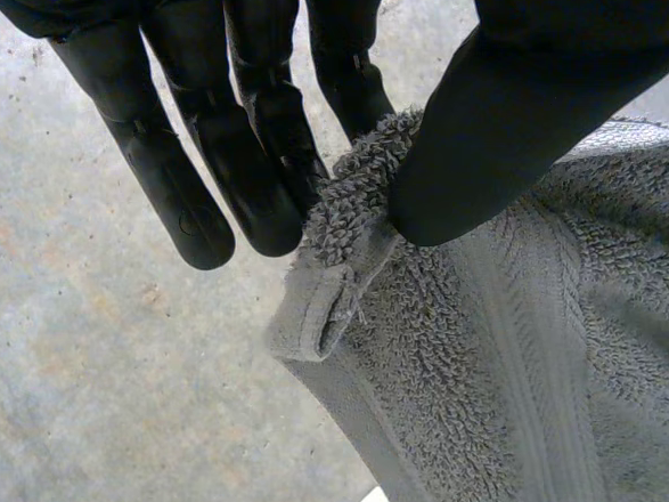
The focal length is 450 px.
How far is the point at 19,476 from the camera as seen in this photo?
54.0 cm

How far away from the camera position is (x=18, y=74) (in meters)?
0.60

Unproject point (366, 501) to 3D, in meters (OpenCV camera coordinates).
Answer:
(0.045, 0.351, 0.617)

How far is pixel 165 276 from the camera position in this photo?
61.1 centimetres

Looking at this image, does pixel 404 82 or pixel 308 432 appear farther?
pixel 404 82

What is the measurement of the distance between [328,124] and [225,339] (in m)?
0.36

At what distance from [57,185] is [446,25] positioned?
65.7 centimetres

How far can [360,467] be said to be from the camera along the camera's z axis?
63.6cm

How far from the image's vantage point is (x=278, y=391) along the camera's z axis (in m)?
0.62

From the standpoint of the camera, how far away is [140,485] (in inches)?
22.38

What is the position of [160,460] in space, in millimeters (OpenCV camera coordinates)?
(-231, 277, 578)

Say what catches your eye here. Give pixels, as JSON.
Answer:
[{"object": "towel", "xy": [353, 228]}]

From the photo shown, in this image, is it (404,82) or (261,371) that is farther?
(404,82)

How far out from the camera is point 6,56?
1.975 feet

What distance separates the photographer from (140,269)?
604 millimetres

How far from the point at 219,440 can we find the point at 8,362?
0.29 metres

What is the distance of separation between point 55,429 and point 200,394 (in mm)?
183

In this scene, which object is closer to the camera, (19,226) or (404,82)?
(19,226)
